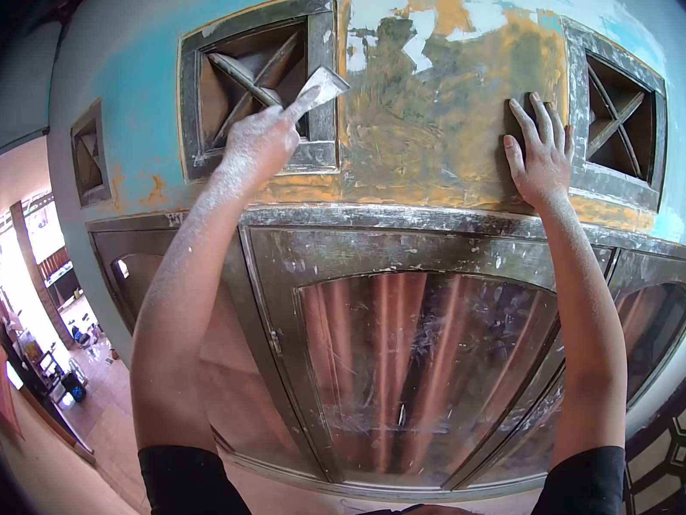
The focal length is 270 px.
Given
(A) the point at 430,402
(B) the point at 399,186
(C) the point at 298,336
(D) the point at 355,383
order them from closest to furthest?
(B) the point at 399,186 < (C) the point at 298,336 < (A) the point at 430,402 < (D) the point at 355,383

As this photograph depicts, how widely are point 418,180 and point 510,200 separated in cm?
14.8

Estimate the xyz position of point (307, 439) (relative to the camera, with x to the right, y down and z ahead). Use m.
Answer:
(-0.153, 0.715, 0.866)

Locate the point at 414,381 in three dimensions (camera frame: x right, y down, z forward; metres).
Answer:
(0.245, 0.429, 0.830)

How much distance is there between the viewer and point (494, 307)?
1.507ft

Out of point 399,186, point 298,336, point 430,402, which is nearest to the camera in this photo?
point 399,186

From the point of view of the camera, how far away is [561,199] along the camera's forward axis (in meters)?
0.271

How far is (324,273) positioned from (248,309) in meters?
0.222

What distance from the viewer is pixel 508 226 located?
36.1 cm

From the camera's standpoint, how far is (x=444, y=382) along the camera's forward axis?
0.806 meters

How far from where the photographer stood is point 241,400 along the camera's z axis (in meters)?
1.276

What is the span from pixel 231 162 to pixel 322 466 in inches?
52.64

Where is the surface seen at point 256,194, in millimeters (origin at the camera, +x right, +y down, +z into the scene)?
(-146, -105, 426)

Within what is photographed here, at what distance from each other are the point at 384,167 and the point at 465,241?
0.586ft

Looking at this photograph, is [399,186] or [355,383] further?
[355,383]

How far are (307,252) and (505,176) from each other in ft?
1.157

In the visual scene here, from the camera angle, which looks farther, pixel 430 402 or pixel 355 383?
pixel 355 383

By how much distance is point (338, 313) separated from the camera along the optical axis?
827 millimetres

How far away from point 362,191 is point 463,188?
151 mm

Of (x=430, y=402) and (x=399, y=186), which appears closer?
(x=399, y=186)

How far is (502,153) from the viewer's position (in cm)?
31.2

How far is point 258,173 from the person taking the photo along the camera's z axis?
299 mm

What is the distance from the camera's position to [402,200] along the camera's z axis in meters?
0.385
